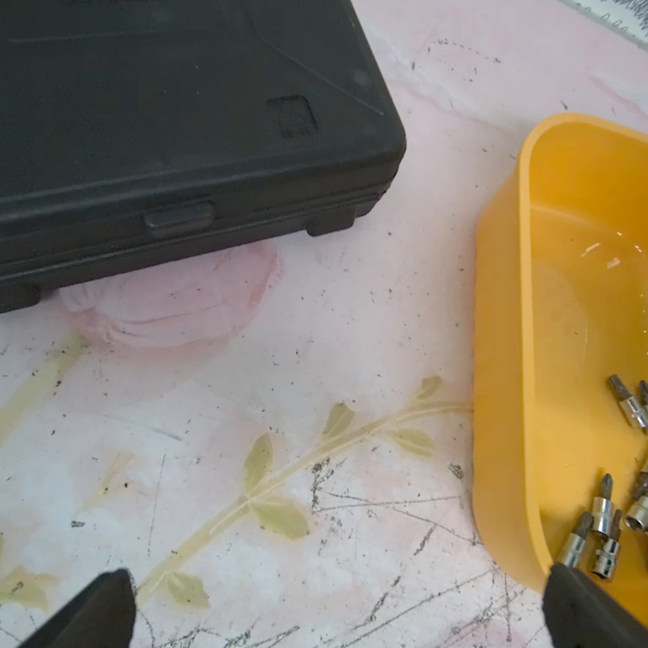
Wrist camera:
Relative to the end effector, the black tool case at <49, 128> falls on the left.
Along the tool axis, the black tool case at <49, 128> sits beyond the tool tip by 12.0 cm.
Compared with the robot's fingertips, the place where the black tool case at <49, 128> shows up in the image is higher.
